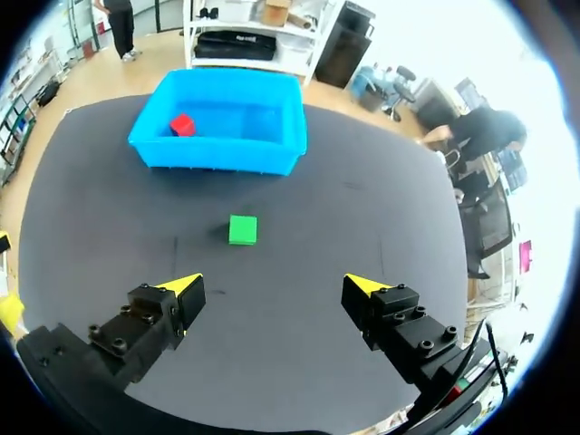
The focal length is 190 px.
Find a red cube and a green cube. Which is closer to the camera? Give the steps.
Red cube: pixel (182, 126), depth ≈ 23.6 cm
Green cube: pixel (242, 226), depth ≈ 21.3 cm
Compare the depths: 21.3 < 23.6
Closer: green cube
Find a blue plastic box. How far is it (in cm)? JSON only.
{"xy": [246, 112], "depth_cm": 30.5}
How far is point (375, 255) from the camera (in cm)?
27.2
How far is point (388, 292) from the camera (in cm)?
7.2
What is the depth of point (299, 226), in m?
0.26
